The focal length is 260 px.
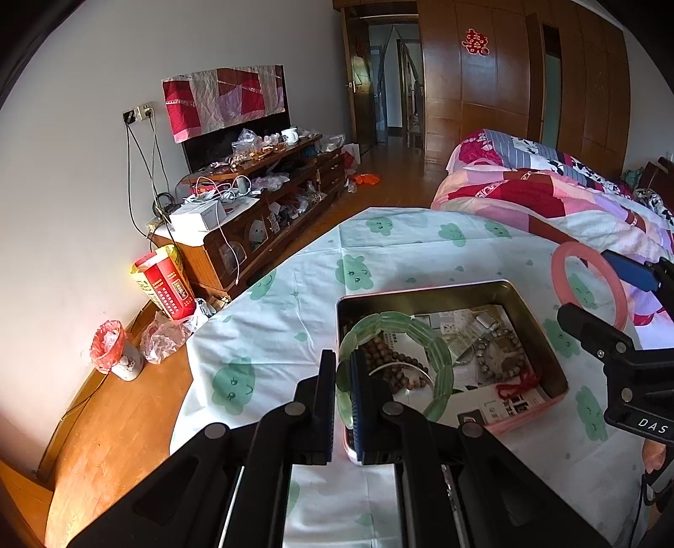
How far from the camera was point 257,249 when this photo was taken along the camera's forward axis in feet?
4.177

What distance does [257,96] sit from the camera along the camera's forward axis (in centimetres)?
122.0

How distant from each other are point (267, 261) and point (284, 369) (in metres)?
1.171

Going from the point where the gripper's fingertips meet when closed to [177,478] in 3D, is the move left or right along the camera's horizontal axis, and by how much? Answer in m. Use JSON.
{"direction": "left", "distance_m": 0.042}

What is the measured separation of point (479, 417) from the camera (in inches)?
7.39

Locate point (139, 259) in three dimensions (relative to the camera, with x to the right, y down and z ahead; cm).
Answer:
(-103.5, -15.7, 103.8)

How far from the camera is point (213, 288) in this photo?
1141 mm

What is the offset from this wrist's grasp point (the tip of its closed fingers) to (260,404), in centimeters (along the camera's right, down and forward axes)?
(-7.2, 6.8, 8.0)

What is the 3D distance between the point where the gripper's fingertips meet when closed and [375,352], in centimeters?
11.0

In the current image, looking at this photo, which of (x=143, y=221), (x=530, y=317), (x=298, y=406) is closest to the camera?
(x=298, y=406)

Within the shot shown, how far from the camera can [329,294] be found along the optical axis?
31.7 centimetres

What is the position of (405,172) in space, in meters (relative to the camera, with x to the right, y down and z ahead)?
(0.719, -1.286, 2.558)

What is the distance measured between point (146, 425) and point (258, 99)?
1836mm

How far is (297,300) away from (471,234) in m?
0.303

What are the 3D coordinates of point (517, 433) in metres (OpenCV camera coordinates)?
(0.163, 0.131, 0.167)

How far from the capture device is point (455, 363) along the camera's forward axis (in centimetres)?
23.2

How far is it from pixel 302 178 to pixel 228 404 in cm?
152.1

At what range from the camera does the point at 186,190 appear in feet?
3.890

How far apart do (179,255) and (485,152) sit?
1580 mm

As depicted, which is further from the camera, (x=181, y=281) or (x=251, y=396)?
(x=181, y=281)

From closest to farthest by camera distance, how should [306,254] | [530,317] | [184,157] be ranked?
[530,317] < [306,254] < [184,157]

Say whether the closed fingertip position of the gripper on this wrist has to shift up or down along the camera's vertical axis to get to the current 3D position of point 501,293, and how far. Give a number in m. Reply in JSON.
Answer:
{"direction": "up", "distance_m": 0.031}

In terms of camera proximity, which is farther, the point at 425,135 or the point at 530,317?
the point at 425,135

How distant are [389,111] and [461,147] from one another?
3.607 meters

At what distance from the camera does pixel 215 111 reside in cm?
100.8

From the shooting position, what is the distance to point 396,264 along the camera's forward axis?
35.1 cm

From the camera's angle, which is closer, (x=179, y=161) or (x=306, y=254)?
(x=306, y=254)
